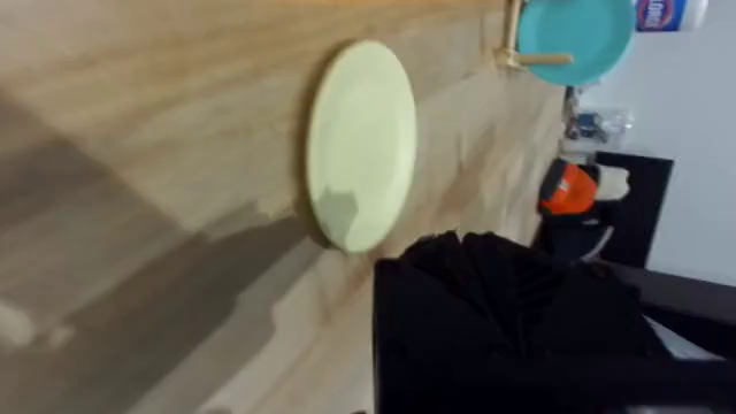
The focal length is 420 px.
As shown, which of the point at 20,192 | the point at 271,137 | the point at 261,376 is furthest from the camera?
the point at 261,376

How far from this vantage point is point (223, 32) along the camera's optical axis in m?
0.15

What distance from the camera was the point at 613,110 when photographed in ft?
7.57

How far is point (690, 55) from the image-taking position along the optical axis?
2006 millimetres

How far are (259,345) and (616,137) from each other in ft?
8.55

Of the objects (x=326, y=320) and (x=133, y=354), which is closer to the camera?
(x=133, y=354)

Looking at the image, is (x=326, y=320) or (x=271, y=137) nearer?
(x=271, y=137)

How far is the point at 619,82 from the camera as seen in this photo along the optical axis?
2.28 meters

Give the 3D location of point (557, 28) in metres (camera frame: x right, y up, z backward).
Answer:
(0.210, 0.200, -0.458)

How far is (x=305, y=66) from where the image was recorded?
19.0 centimetres

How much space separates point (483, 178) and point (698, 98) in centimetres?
218.5

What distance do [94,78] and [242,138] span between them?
0.06m

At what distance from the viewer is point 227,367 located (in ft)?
0.58

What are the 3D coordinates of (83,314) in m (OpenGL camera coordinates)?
(-0.083, -0.030, -0.123)

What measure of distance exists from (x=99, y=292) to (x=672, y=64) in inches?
104.31

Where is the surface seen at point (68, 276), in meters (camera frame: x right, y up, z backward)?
(-0.084, -0.018, -0.118)

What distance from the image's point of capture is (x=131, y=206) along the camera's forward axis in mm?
131

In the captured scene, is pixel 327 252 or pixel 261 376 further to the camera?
pixel 327 252

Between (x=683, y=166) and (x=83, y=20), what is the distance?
256.0 cm

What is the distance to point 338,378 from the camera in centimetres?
26.5

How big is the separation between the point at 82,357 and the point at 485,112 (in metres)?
0.42

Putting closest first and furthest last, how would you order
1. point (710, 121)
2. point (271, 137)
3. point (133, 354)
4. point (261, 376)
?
point (133, 354), point (271, 137), point (261, 376), point (710, 121)

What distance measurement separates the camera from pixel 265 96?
0.17 m
